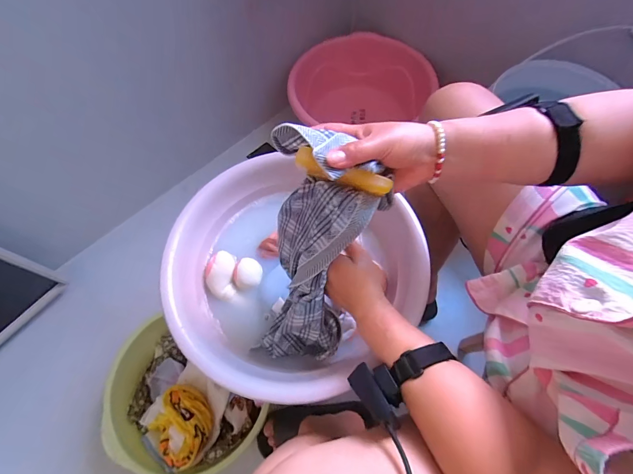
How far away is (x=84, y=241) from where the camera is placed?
990 millimetres

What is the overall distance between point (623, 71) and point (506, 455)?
0.924 m

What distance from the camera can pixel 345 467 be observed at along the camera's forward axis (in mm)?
305

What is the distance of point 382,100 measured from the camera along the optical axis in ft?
4.314

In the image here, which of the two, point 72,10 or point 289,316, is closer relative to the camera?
point 289,316

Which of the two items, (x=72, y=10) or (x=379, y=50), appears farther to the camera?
(x=379, y=50)

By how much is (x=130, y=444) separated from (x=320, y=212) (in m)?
0.645

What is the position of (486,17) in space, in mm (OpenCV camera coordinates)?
(611, -790, 1154)

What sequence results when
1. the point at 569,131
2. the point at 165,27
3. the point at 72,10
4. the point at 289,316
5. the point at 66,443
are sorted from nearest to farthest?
the point at 569,131
the point at 289,316
the point at 72,10
the point at 165,27
the point at 66,443

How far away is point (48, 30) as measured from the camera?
88.8 centimetres

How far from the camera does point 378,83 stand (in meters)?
1.254

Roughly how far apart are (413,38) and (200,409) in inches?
56.98

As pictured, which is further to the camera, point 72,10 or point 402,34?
point 402,34

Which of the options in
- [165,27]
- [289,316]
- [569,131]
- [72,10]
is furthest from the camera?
[165,27]

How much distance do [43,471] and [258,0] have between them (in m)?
1.652

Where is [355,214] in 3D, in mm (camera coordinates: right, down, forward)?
(42, -24, 348)

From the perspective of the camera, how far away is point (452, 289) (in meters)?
0.889

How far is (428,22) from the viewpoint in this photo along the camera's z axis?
119.0cm

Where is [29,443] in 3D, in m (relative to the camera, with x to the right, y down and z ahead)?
(-0.922, 0.664, 1.032)

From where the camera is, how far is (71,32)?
910 mm

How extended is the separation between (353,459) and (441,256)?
49.3 cm

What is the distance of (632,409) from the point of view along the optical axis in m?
0.199

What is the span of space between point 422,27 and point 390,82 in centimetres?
22.4
